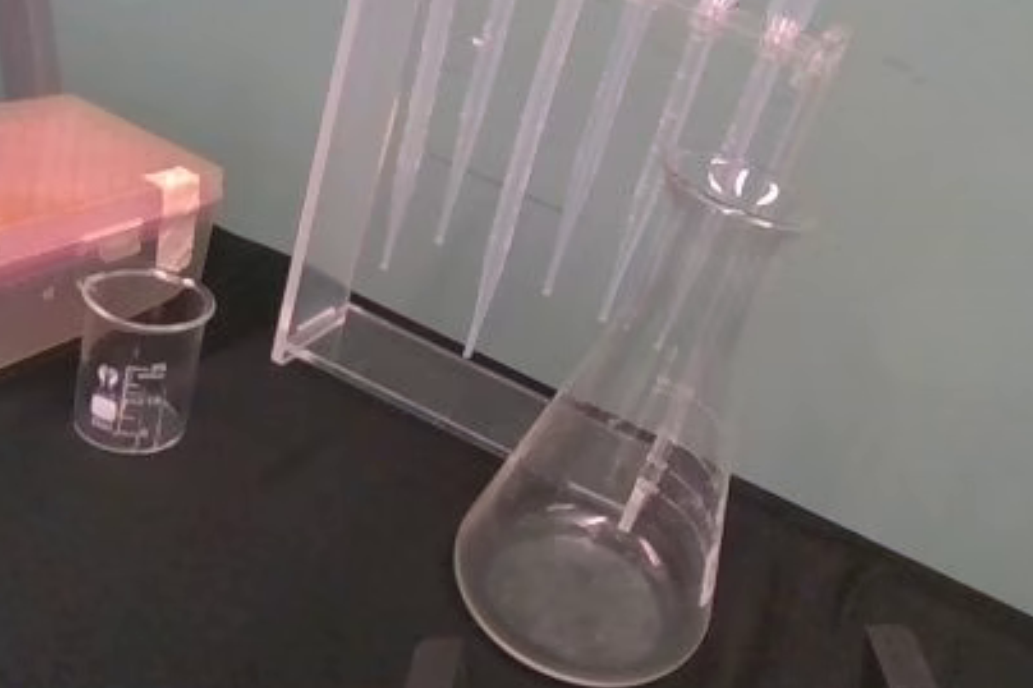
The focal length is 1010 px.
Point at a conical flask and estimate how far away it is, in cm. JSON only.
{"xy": [586, 551], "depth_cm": 33.6}
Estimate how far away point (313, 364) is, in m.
0.39
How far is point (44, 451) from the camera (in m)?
0.31
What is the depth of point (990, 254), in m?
0.60
